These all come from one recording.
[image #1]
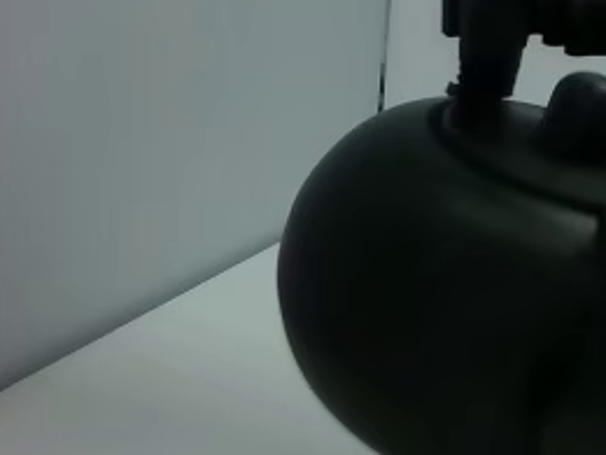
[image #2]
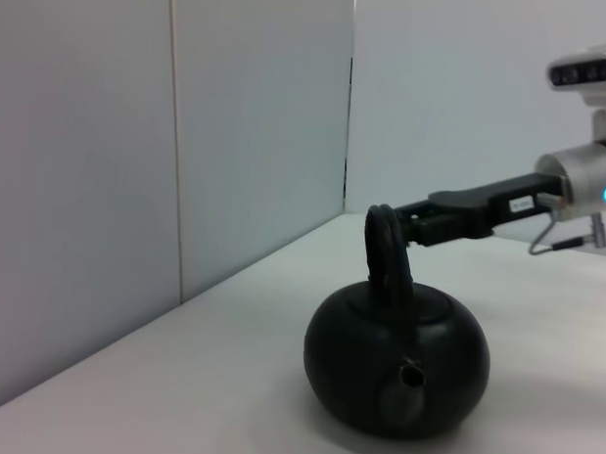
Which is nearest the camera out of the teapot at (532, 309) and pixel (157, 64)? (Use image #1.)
The teapot at (532, 309).

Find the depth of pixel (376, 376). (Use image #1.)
331 millimetres.

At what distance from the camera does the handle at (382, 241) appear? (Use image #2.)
410 millimetres.

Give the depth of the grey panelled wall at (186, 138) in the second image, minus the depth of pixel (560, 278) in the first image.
275 millimetres.

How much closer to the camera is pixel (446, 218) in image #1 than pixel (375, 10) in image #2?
541 millimetres.

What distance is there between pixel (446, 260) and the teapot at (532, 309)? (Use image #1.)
23 millimetres.

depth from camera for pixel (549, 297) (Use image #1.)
313 millimetres.

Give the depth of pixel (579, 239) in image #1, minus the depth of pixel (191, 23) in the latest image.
-250 millimetres.

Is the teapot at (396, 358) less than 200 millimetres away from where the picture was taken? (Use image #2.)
No.

